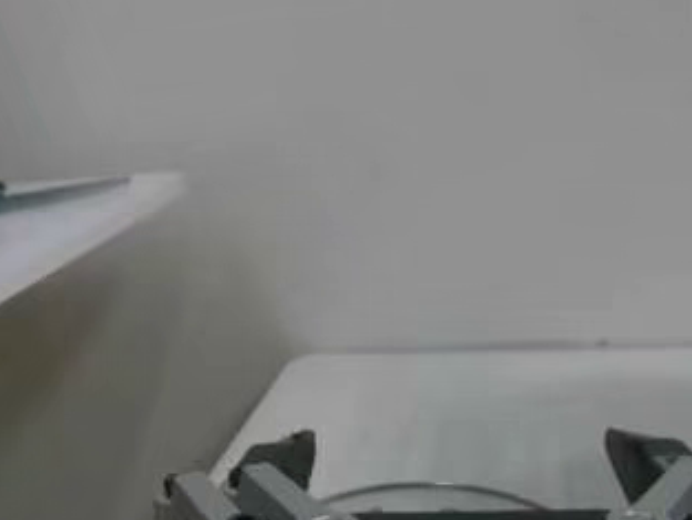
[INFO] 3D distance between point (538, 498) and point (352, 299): 316 mm.
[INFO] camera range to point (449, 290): 727 mm.
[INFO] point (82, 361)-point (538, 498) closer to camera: Point (538, 498).
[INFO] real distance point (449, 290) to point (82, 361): 427 mm.
